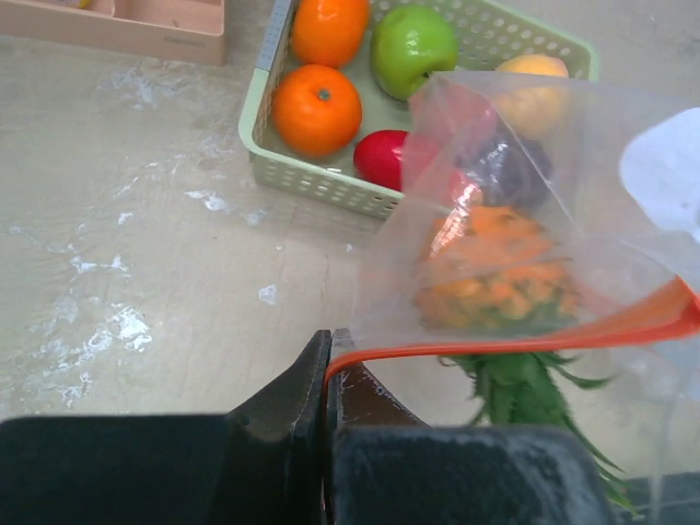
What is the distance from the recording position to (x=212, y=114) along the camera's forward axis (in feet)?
1.245

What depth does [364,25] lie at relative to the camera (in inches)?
14.55

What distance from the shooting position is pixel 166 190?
35.9cm

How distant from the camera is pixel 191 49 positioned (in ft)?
1.195

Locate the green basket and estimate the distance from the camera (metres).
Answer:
[317, 181], 0.337 metres

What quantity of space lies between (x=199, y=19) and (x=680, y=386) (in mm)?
630

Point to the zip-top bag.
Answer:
(525, 219)

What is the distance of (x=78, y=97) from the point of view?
1.155 ft

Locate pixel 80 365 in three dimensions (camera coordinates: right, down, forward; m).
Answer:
(-0.211, 0.076, 0.323)

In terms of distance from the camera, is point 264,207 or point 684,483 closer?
point 264,207

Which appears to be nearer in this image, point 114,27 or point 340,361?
point 340,361

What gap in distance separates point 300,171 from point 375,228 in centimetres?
10.7

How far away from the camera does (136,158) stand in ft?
1.170

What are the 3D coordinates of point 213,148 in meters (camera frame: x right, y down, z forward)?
(-0.125, -0.105, 0.375)

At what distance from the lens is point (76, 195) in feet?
1.116

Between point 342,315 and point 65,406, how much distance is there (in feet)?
0.742

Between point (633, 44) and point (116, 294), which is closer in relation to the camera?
point (116, 294)

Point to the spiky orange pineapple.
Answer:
[493, 273]

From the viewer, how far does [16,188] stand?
1.082 ft

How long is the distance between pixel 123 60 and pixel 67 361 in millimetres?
256
